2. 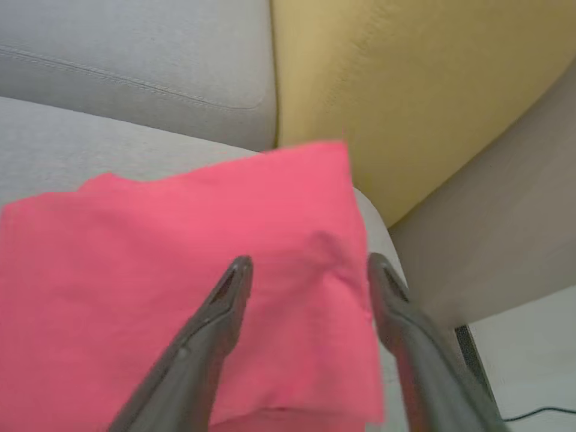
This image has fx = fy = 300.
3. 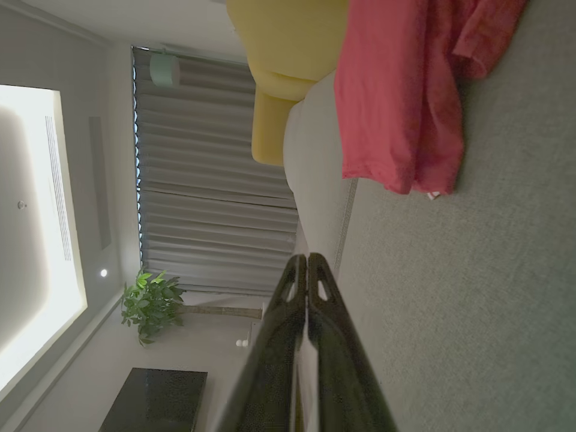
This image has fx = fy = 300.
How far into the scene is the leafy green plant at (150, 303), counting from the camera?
roughly 318.9 cm
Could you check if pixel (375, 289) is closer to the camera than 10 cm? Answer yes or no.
no
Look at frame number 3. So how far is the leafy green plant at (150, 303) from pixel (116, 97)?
roughly 229.5 cm
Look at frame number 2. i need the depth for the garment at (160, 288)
roughly 17.8 cm
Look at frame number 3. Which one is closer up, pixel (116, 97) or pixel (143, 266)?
pixel (116, 97)
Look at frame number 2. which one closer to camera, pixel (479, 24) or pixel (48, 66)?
pixel (479, 24)
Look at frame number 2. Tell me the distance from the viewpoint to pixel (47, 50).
roughly 36.7 cm
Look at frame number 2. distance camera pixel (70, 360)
roughly 15.2 cm
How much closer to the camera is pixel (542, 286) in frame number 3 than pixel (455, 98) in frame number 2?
26.5 cm
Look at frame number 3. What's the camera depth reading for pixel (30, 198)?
roughly 254.3 cm
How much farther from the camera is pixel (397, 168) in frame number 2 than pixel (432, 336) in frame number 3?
29.9 cm
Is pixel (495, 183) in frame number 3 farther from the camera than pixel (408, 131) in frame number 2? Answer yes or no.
no
